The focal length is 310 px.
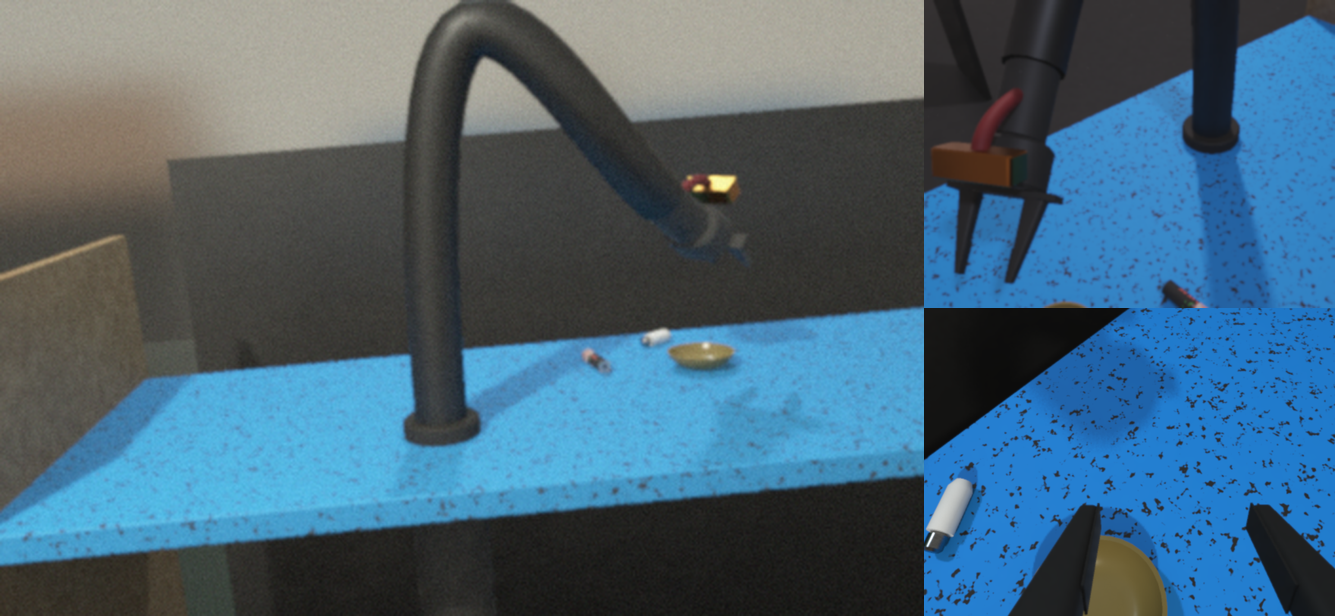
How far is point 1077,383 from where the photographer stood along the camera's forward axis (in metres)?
0.313

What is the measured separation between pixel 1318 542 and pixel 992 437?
0.282 m

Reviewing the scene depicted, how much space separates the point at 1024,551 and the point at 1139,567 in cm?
8.8

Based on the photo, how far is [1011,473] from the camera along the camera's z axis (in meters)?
0.264

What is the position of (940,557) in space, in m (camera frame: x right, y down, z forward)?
(-0.139, 0.070, 0.232)

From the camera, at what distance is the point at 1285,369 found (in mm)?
308

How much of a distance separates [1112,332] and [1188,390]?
121mm

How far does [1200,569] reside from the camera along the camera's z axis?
21.7cm

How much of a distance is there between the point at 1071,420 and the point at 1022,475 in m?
0.068

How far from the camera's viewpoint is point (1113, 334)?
13.71 inches

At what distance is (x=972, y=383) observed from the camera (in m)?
0.668

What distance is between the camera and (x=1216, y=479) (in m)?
0.251

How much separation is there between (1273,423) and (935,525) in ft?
0.936

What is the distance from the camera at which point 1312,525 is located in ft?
0.747

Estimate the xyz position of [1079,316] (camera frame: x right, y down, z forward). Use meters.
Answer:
(-0.129, -0.373, 0.787)

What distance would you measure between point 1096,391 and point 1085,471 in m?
0.089

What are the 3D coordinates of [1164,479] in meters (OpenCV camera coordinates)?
(0.029, 0.014, 0.254)

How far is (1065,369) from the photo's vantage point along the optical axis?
0.324 m
